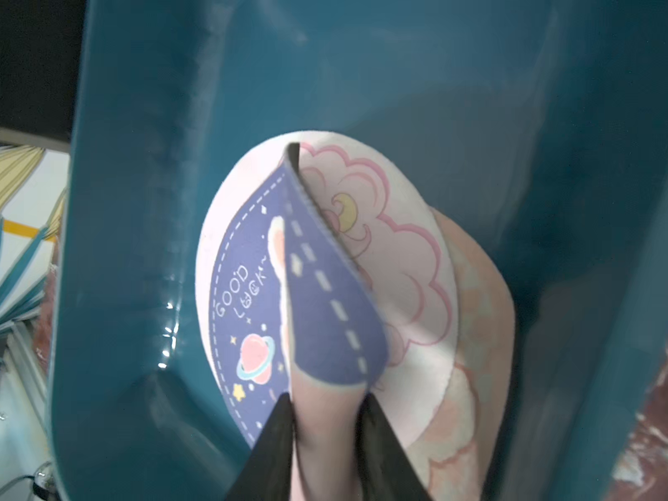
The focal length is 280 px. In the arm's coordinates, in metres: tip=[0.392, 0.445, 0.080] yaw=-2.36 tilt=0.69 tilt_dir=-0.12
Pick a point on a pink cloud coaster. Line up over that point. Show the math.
Pink cloud coaster: pixel (407, 269)
Where the gripper would land: (325, 407)
Gap right in the picture ~ 0.020 m
Gap up in the picture ~ 0.043 m
Picture right, in the arm's axes = (cos(yaw), sin(yaw)) = (cos(-2.36), sin(-2.36)) = (-0.710, -0.704)
Picture up, in the arm's axes = (-sin(yaw), cos(yaw)) = (0.704, -0.710)
Move = gap right * picture right + gap up * picture up = 0.020 * (-0.710, -0.704) + 0.043 * (0.704, -0.710) = (0.016, -0.045) m
Goal = tip + move = (0.392, 0.445) + (0.016, -0.045) = (0.408, 0.400) m
Distance to move = sqrt(0.016**2 + (-0.045)**2) = 0.048 m
Lined up already (within 0.02 m)? 0.048 >= 0.02, so no
